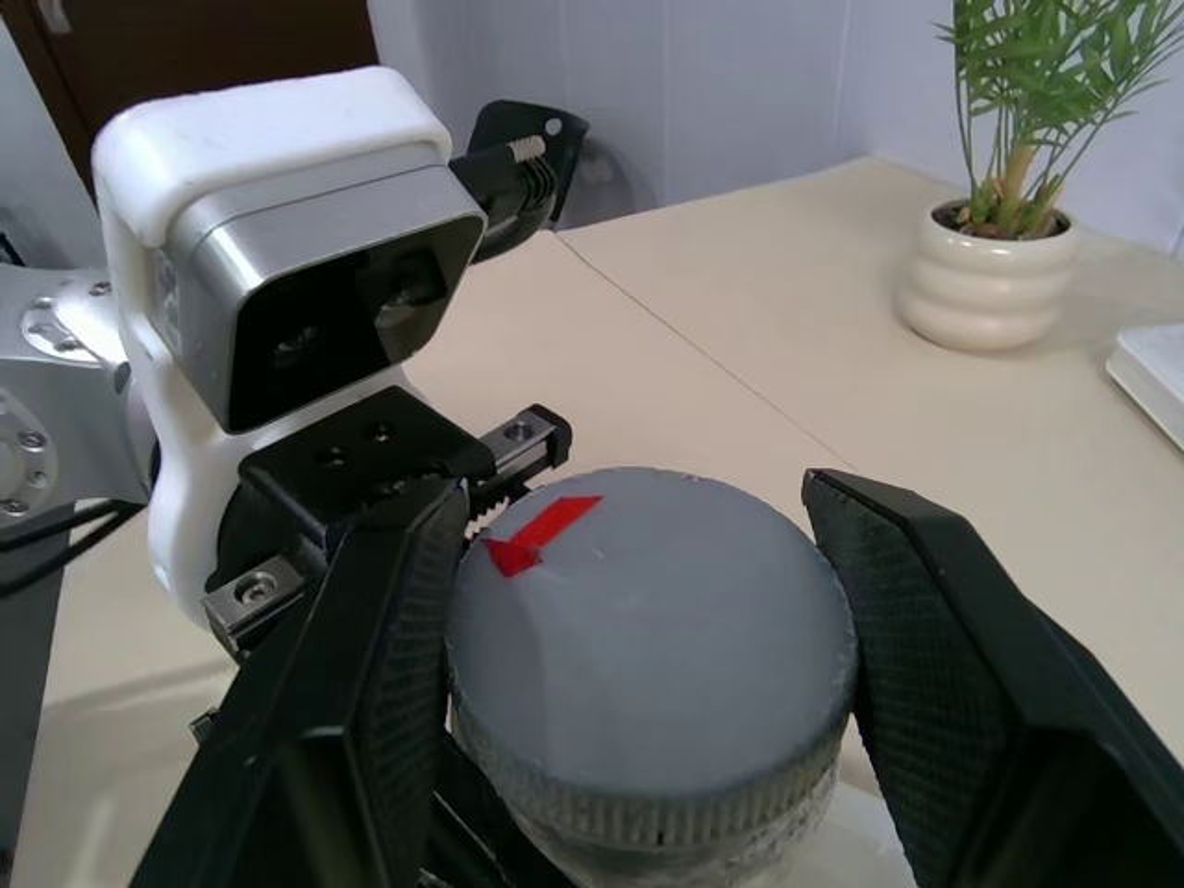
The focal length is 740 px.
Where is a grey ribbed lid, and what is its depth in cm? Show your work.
Location: (655, 683)
Edges: (452, 657), (855, 657)
Size in pixels = 855 - 452 = 403 px
Physical size: about 4.5 cm
Depth = focal length * physical size / size in pixels = 740 * 4.5 / 403 = 8.3 cm
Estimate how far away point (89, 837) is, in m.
0.265
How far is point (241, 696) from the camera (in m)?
0.062
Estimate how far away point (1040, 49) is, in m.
0.413
